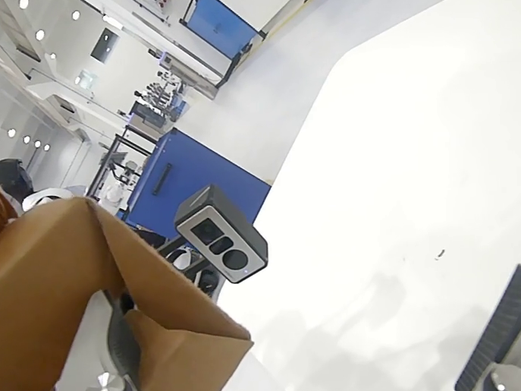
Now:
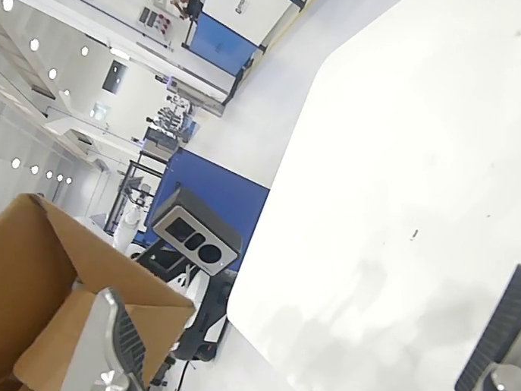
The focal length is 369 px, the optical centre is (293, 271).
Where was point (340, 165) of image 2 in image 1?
[355, 170]
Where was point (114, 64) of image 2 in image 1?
[106, 32]
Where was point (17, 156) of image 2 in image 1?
out of view
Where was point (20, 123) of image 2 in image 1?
[2, 83]
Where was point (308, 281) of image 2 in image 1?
[313, 287]
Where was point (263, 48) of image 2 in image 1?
[263, 35]
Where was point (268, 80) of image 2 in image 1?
[266, 68]
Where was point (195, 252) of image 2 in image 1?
[219, 256]
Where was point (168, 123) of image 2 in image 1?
[157, 99]
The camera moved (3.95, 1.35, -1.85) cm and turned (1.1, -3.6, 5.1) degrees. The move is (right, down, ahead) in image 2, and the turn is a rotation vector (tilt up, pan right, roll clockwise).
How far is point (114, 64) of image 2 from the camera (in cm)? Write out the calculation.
Match in image 1: (106, 32)
Lens distortion: too large to triangulate
Estimated depth: about 585.3 cm
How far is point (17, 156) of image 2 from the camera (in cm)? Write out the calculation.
Match in image 1: out of view, so can't triangulate
Estimated depth: about 588.6 cm
